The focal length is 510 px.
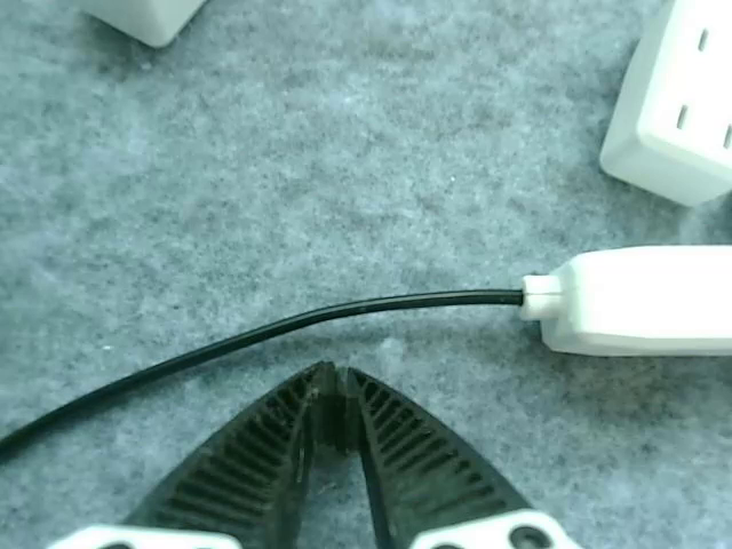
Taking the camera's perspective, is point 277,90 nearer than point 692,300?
No

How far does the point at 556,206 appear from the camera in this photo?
13.4cm

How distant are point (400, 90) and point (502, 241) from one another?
0.049 m

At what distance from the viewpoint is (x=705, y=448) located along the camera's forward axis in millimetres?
124

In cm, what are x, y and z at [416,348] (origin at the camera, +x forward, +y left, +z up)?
(12.5, -0.9, -1.8)

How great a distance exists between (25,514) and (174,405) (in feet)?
0.129

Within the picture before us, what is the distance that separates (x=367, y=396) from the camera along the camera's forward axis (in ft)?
0.358

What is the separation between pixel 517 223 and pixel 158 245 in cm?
9.0

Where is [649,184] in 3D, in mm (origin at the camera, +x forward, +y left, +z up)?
(132, -69, 23)

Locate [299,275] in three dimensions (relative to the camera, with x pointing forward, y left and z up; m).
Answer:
(0.126, 0.019, 0.000)

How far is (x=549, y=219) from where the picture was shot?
0.133m

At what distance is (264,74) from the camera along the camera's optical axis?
0.136 metres

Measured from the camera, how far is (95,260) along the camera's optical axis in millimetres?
124

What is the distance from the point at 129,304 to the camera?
0.123 meters

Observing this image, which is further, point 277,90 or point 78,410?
point 277,90

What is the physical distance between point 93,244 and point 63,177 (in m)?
0.019

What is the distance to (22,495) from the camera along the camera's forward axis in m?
0.114

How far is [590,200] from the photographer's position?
13.5 cm

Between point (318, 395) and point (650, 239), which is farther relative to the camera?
point (650, 239)

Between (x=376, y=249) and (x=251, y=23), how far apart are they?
7.1 centimetres

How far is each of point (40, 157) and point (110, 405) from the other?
0.064 meters
